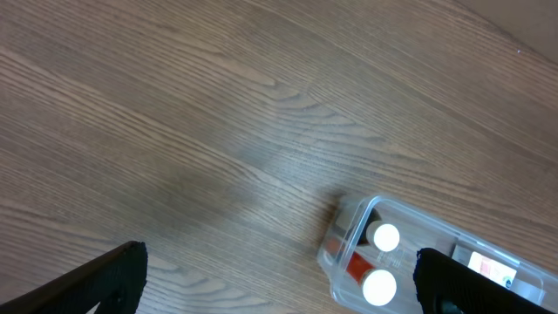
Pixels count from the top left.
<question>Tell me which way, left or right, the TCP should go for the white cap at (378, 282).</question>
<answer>Looks like right.</answer>
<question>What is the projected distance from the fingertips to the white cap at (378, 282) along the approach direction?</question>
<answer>12 cm from the fingertips.</answer>
